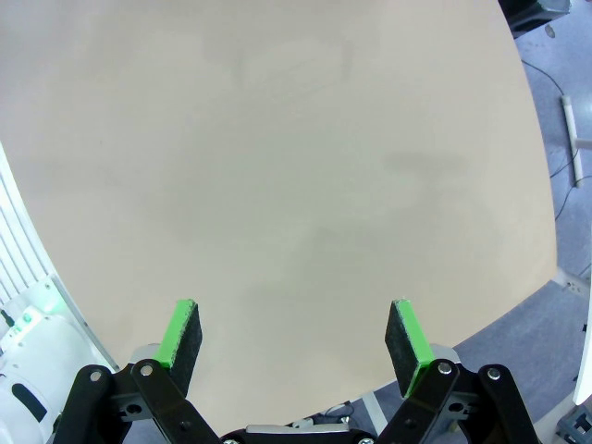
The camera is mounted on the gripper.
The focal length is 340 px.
depth of the point at (187, 117) Answer: About 11.2 inches
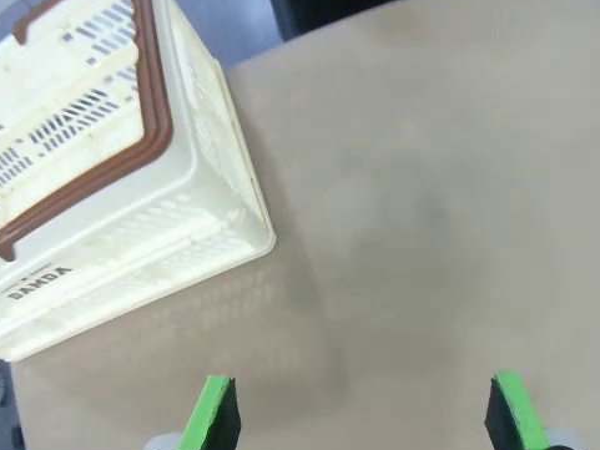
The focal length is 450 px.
depth of the point at (512, 11) Answer: About 17.6 inches
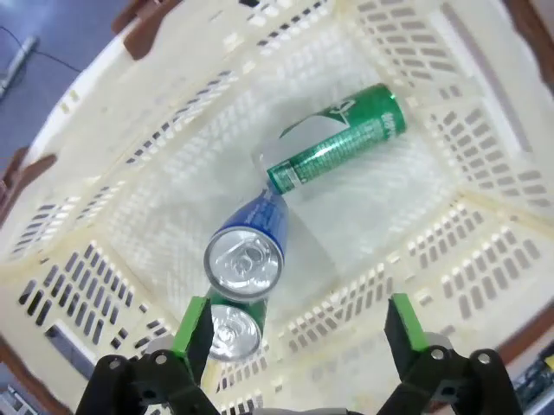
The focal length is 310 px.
depth of the green can at (338, 138) Answer: About 9.8 inches
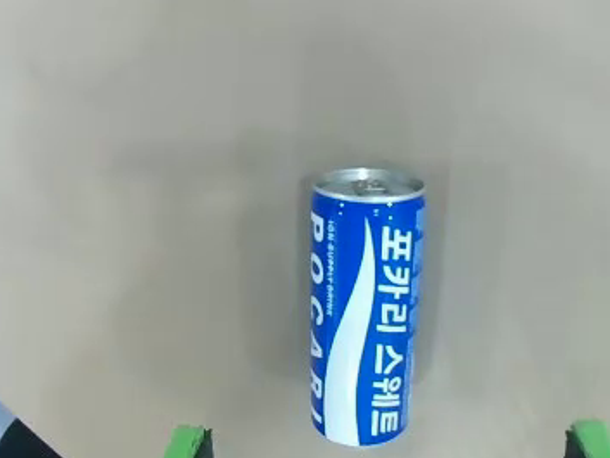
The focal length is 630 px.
depth of the point at (593, 85) Answer: About 10.5 inches
